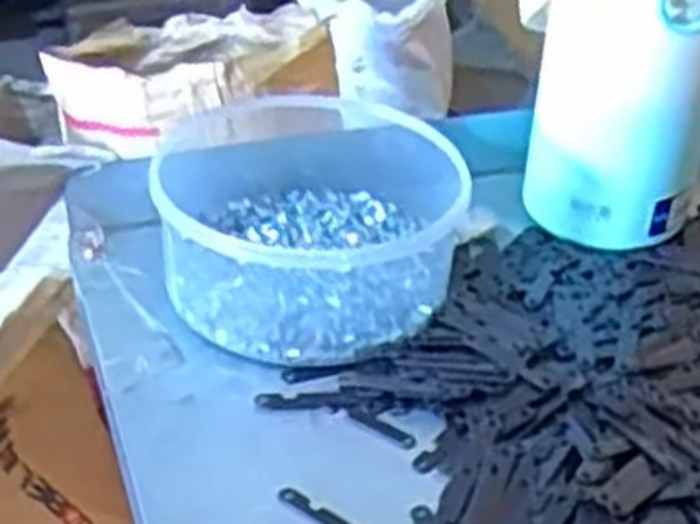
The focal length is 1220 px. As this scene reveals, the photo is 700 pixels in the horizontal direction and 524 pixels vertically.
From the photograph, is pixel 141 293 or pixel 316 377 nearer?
pixel 316 377

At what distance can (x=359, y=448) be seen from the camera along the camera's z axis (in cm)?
52.5

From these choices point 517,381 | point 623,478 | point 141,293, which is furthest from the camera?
point 141,293

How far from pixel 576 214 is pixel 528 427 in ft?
0.526

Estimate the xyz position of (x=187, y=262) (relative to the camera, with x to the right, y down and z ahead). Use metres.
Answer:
(-0.079, 0.000, 0.598)

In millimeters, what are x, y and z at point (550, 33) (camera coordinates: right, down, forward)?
(103, -117, 642)

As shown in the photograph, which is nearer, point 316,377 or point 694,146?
point 316,377

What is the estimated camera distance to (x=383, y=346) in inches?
22.45

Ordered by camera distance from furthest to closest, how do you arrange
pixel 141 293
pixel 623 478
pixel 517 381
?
pixel 141 293 > pixel 517 381 > pixel 623 478

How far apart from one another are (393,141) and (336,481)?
0.727 ft

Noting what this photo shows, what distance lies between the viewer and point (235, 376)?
562mm

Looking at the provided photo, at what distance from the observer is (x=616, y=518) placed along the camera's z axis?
0.466 m

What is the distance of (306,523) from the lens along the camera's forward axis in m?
0.487

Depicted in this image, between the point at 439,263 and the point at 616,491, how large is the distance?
174 millimetres

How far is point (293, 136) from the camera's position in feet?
2.188

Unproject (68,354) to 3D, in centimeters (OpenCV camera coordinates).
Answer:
(-31.3, 10.4, 135.5)

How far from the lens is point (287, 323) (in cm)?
57.2

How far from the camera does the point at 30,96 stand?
5.531 feet

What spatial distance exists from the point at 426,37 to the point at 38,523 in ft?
4.397

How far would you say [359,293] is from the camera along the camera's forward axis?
0.595 m

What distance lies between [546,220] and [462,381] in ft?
0.496

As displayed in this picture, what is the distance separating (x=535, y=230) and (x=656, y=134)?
9.0 centimetres
